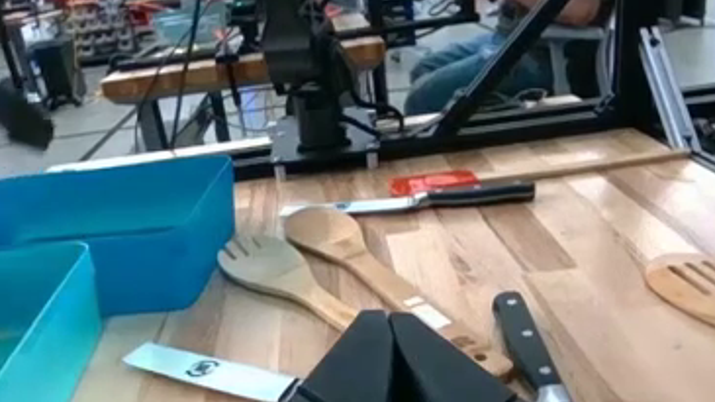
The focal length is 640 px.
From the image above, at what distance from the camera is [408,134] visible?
798 mm

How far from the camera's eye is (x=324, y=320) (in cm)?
44.0

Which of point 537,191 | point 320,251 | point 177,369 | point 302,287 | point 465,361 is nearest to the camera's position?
point 465,361

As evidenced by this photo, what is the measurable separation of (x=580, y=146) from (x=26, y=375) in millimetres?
618

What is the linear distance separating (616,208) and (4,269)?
50.3cm

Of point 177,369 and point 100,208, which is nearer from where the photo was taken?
point 177,369

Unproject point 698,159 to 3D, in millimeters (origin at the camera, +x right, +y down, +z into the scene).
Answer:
(345, -41, 659)

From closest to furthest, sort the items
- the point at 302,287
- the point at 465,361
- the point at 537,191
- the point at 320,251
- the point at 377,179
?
the point at 465,361, the point at 302,287, the point at 320,251, the point at 537,191, the point at 377,179

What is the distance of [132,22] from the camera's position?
384.2 centimetres

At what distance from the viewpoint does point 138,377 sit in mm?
396

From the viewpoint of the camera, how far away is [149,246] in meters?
0.463

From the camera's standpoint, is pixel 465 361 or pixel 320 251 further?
pixel 320 251

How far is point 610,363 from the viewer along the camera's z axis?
366 millimetres

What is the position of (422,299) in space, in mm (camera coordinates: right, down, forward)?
(46, 70, 451)

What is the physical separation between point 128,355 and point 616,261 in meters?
0.357

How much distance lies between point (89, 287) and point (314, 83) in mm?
384

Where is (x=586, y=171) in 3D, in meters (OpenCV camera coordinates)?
(0.235, -0.029, 0.666)

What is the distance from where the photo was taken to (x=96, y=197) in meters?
0.666

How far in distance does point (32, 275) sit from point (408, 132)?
0.485 metres

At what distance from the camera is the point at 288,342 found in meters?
0.418

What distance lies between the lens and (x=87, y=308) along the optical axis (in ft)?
1.397

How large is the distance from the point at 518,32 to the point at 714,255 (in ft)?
1.193

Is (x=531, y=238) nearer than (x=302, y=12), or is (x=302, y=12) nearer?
(x=531, y=238)
